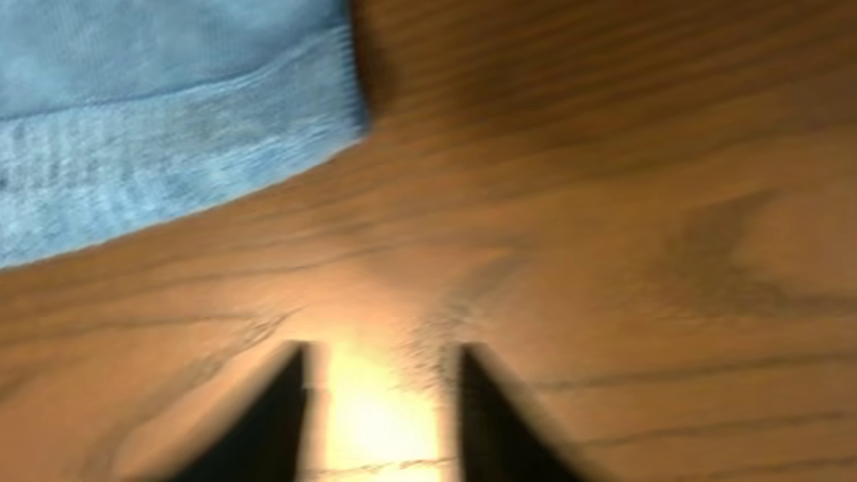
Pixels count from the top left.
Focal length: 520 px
To get my fingers lined up with the blue cloth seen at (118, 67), which way and how far do I move sideways? Reply in plain English.
Answer: My estimate is 8.7 centimetres left.
Based on the hand-eye camera, up or down to aim at the blue cloth? Reply in plain English.
Answer: Move the hand up.
Along the gripper's pointing direction, would the blue cloth lie beyond a 6 centimetres advance?
Answer: yes
